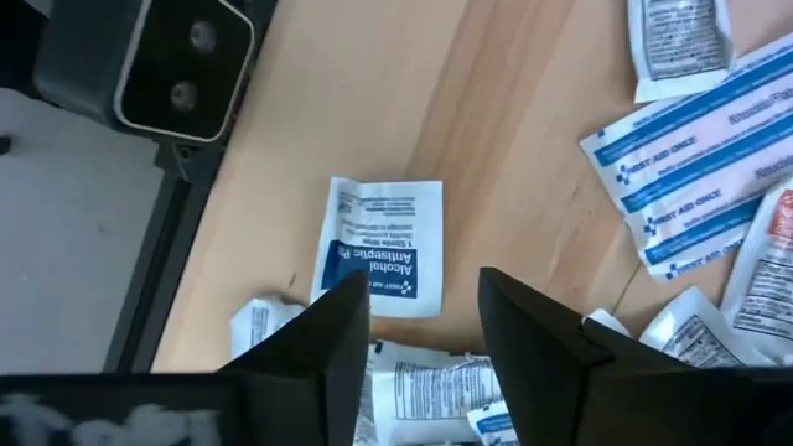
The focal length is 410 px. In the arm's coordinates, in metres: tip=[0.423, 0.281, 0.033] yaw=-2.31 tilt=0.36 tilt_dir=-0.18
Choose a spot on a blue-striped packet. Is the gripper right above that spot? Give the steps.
Blue-striped packet: at (689, 159)
Spot straight below the gripper: (443, 271)
Gap right in the picture ≈ 0.079 m
Gap up in the picture ≈ 0.038 m
Picture right, in the arm's axes = (cos(yaw), sin(yaw)) = (cos(-2.31), sin(-2.31)) = (-0.674, -0.739)
Picture up, in the arm's axes = (-sin(yaw), cos(yaw)) = (0.739, -0.674)
Move = gap right × picture right + gap up × picture up = 0.079 × (-0.674, -0.739) + 0.038 × (0.739, -0.674) = (-0.025, -0.084) m
Target = tip + move = (0.423, 0.281) + (-0.025, -0.084) = (0.398, 0.197) m
Distance to move = √((-0.025)² + (-0.084)²) = 0.088 m
Lined up (within 0.02 m)? 0.088 ≥ 0.02, so no
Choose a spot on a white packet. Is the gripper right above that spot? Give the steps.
White packet: at (381, 239)
Spot straight below the gripper: (443, 271)
Gap right in the picture ≈ -0.021 m
Gap up in the picture ≈ 0.012 m
Picture right, in the arm's axes = (cos(yaw), sin(yaw)) = (cos(-2.31), sin(-2.31)) = (-0.674, -0.739)
Picture up, in the arm's axes = (-sin(yaw), cos(yaw)) = (0.739, -0.674)
Move = gap right × picture right + gap up × picture up = -0.021 × (-0.674, -0.739) + 0.012 × (0.739, -0.674) = (0.023, 0.007) m
Target = tip + move = (0.423, 0.281) + (0.023, 0.007) = (0.446, 0.288) m
Distance to move = √(0.023² + 0.007²) = 0.024 m
Lined up (within 0.02 m)? 0.024 ≥ 0.02, so no
